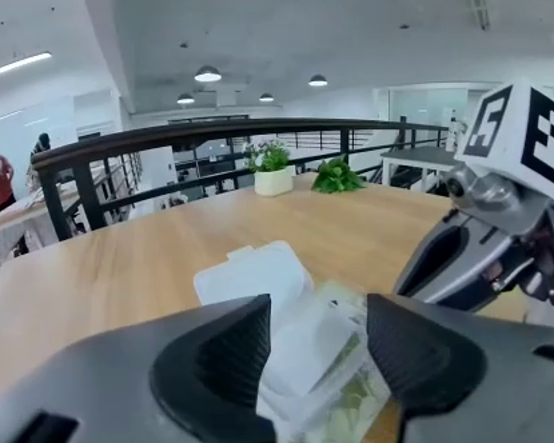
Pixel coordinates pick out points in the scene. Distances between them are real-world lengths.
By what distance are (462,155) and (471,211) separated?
4.8cm

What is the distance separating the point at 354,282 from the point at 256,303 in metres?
0.21

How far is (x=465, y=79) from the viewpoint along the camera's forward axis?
105.47 inches

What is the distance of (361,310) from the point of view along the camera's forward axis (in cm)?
14.9

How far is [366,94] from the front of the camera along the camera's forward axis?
182.80 inches

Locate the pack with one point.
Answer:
(327, 434)

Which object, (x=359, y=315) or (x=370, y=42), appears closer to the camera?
(x=359, y=315)

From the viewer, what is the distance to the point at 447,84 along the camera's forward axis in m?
3.13

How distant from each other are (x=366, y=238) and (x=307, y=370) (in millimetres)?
292

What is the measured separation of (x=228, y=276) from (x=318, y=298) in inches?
3.07

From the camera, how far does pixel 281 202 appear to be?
588mm

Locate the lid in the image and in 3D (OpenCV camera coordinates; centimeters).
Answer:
(254, 272), at (-2.0, 4.4, 17.4)

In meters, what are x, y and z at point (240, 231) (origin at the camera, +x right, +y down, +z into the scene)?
(-0.078, 0.022, 0.447)

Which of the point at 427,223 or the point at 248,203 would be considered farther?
the point at 248,203

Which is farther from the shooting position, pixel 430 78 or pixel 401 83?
pixel 401 83

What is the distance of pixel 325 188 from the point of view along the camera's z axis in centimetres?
62.7

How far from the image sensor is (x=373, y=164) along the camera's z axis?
1.72m

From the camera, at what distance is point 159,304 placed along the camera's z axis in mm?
268

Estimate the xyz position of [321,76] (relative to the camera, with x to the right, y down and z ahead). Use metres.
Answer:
(1.099, -4.104, 4.745)
